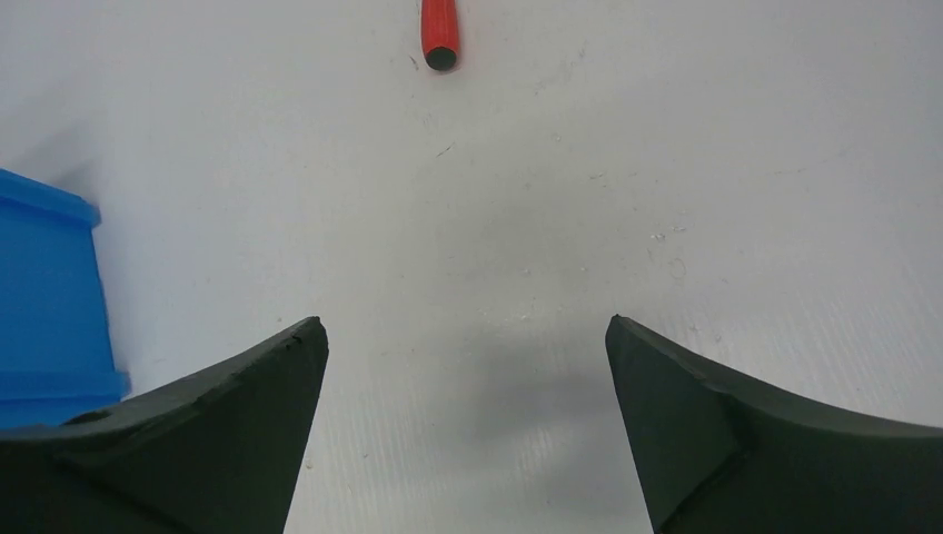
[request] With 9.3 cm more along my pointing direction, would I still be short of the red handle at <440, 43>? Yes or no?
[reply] yes
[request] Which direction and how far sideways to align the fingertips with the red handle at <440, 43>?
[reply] For the red handle at <440, 43>: 1.7 cm left.
